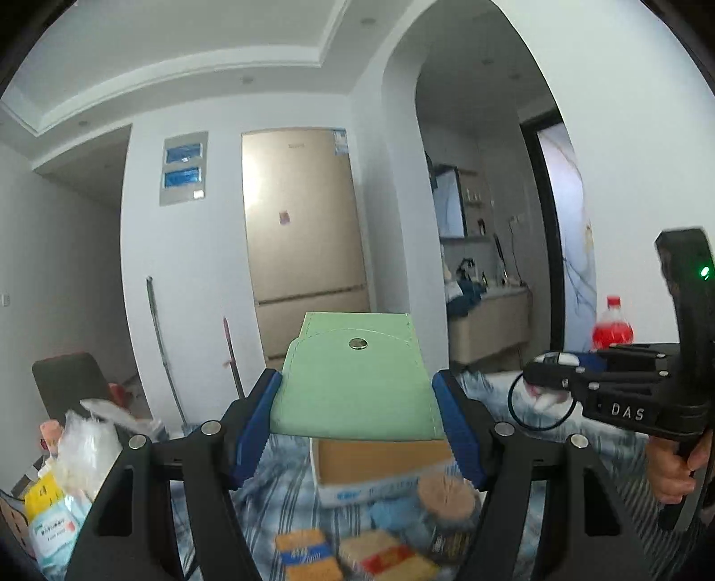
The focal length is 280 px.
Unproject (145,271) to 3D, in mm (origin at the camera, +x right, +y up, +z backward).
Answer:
(-1332, 135, -1355)

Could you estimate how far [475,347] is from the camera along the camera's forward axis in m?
1.600

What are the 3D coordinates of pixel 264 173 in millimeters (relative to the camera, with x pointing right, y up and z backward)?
(-422, 536, -1124)

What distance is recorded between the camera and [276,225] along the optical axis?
3.781ft

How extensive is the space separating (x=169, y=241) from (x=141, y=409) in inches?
71.10

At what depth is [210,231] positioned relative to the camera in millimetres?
1498

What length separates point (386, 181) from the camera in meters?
1.501

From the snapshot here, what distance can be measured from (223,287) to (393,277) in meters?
1.024

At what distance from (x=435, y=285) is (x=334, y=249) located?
24.37 inches

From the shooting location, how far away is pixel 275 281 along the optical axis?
1156 millimetres

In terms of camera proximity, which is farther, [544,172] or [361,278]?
[544,172]

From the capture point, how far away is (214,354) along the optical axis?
1513 mm

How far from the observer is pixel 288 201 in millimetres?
1165

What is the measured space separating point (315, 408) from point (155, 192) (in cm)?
192.9

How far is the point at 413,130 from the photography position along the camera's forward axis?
1452mm

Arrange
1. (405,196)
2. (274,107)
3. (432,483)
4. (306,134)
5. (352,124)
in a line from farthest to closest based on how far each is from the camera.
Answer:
(352,124) → (274,107) → (405,196) → (306,134) → (432,483)

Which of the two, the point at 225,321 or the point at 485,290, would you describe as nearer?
the point at 225,321

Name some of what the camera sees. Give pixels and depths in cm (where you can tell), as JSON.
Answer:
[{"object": "open cardboard box", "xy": [380, 465], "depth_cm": 36.4}, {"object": "round jar", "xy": [448, 505], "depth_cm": 21.5}, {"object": "red soda bottle", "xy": [612, 326]}, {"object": "blue striped cloth", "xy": [277, 487], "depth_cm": 31.9}, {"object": "pale green pouch", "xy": [356, 380], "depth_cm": 11.8}]
